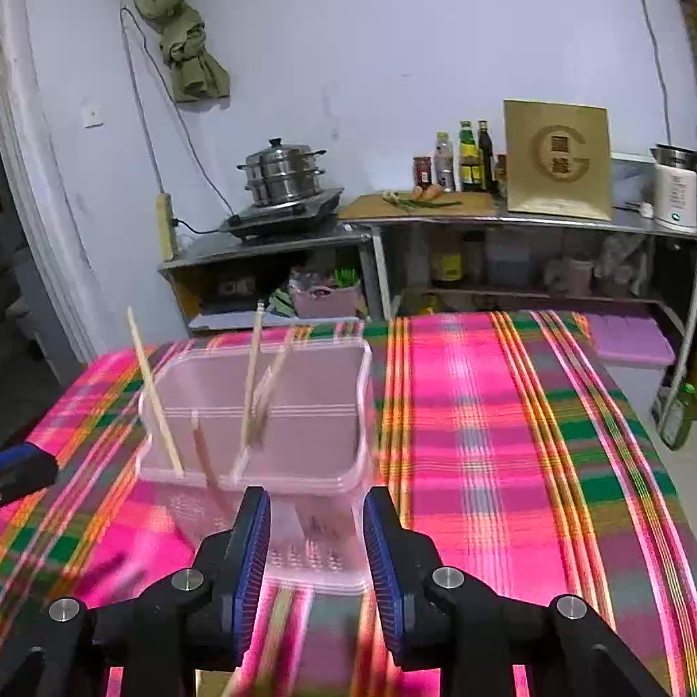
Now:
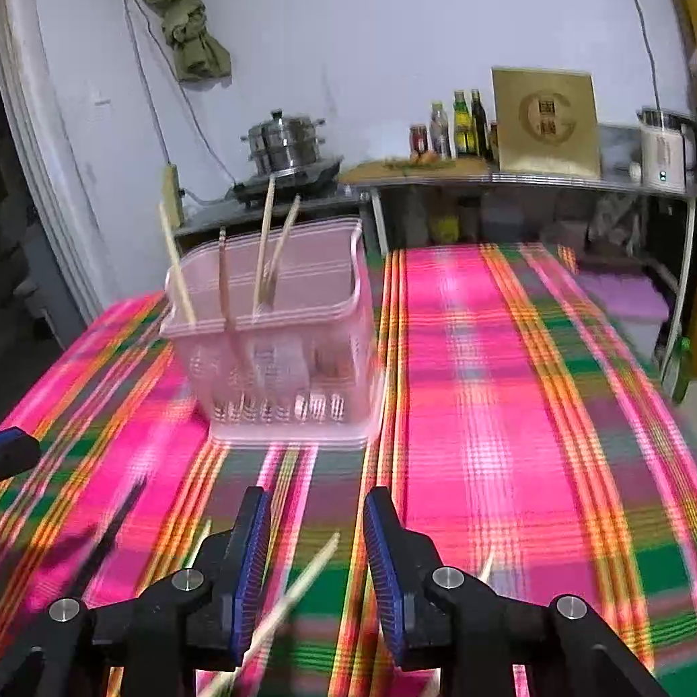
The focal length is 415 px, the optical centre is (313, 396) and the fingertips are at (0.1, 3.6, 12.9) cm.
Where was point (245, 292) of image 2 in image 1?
[232, 430]
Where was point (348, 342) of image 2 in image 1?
[351, 511]
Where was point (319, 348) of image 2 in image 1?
[316, 516]
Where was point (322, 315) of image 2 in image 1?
[322, 488]
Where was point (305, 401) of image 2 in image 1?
[299, 552]
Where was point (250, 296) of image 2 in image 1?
[237, 436]
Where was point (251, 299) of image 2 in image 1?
[238, 441]
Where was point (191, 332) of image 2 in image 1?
[171, 479]
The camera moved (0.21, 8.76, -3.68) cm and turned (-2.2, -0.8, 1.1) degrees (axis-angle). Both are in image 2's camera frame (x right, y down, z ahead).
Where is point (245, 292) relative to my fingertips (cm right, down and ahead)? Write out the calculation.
In image 1: (232, 430)
Lens distortion: small
Corrected for the turn = (232, 430) rotated by (2.2, 0.8, -1.1) degrees = (239, 415)
Parallax in y = 415 - 292 = 123 px
Pixels from centre = 415 - 396 = 19 px
Depth = (focal length × move down - pixels from centre × move ahead) / parallax = (415 × 8.76 - 19 × (-3.68)) / 123 = (3635.4 - (-69.92)) / 123 = 3705.32 / 123 = 30.1 cm
Right of the camera ≈ -5.2 cm
Down from the camera ≈ -7.8 cm
Offset = (right, down, depth) - fingertips = (-5.2, -7.8, 30.1) - (0.1, 3.6, 12.9) = (-5.3, -11.4, 17.2) cm
Would the fingertips close on that exact spot? no
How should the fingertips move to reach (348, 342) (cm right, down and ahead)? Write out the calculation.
In image 1: (351, 511)
Lens distortion: small
Corrected for the turn = (351, 511) rotated by (2.2, 0.8, -1.1) degrees = (358, 493)
Parallax in y = 493 - 342 = 151 px
Pixels from centre = 493 - 396 = 97 px
Depth = (focal length × move down - pixels from centre × move ahead) / parallax = (415 × 8.76 - 97 × (-3.68)) / 151 = (3635.4 - (-356.96)) / 151 = 3992.36 / 151 = 26.4 cm
Right of the camera = (x - centre x) × depth / focal length = (348 - 313) × 26.4 / 415 = 2.2 cm
Down from the camera = (y - centre y) × depth / focal length = (342 - 396) × 26.4 / 415 = -3.4 cm
Offset = (right, down, depth) - fingertips = (2.2, -3.4, 26.4) - (0.1, 3.6, 12.9) = (2.1, -7.0, 13.5) cm
Would the fingertips close on that exact spot? no
